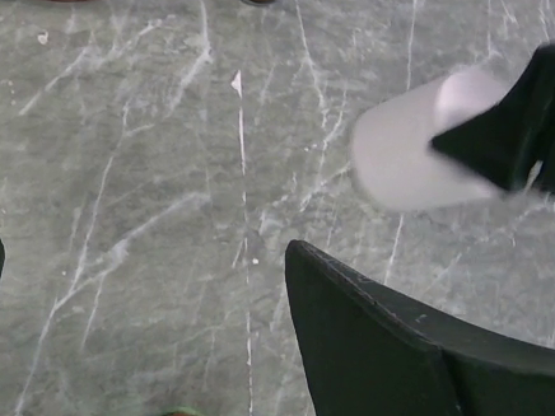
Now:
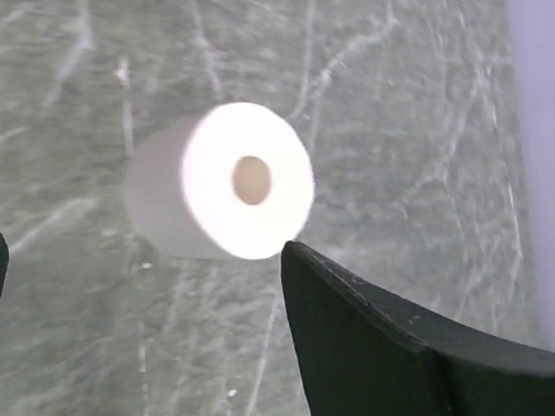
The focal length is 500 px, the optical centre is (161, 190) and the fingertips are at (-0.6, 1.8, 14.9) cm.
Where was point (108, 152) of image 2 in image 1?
[223, 152]
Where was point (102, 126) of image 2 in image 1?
[218, 129]
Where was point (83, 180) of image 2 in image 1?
[200, 175]
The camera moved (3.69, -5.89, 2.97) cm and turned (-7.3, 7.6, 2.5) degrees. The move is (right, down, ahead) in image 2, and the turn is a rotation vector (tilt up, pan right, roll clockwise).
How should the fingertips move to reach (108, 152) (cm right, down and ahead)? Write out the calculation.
Match in image 1: (223, 152)
Lens distortion: small
With the camera's turn undone = (223, 152) rotated by (7.3, -7.6, -2.5) degrees = (154, 86)
Shift in y = 86 - 152 = -66 px
Pixels from centre = 86 - 190 = -104 px
Depth = (focal length * move down - pixels from centre * move ahead) / shift = (500 * (-5.89) - (-104) * 2.97) / (-66) = (-2945 - (-308.88)) / (-66) = -2636.12 / (-66) = 39.9 cm
Right of the camera = (x - centre x) * depth / focal length = (108 - 161) * 39.9 / 500 = -4.2 cm
Down from the camera = (y - centre y) * depth / focal length = (152 - 190) * 39.9 / 500 = -3.0 cm
Offset = (right, down, depth) - fingertips = (-4.2, -3.0, 39.9) - (-0.6, 1.8, 14.9) = (-3.6, -4.8, 25.0) cm
If I closed now, would that point be between the fingertips? no
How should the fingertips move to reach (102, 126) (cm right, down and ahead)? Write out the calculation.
Match in image 1: (218, 129)
Lens distortion: small
With the camera's turn undone = (218, 129) rotated by (7.3, -7.6, -2.5) degrees = (148, 62)
Shift in y = 62 - 126 = -64 px
Pixels from centre = 62 - 190 = -128 px
Depth = (focal length * move down - pixels from centre * move ahead) / shift = (500 * (-5.89) - (-128) * 2.97) / (-64) = (-2945 - (-380.16)) / (-64) = -2564.84 / (-64) = 40.1 cm
Right of the camera = (x - centre x) * depth / focal length = (102 - 161) * 40.1 / 500 = -4.7 cm
Down from the camera = (y - centre y) * depth / focal length = (126 - 190) * 40.1 / 500 = -5.1 cm
Offset = (right, down, depth) - fingertips = (-4.7, -5.1, 40.1) - (-0.6, 1.8, 14.9) = (-4.1, -6.9, 25.2) cm
If I closed now, would that point be between the fingertips? no
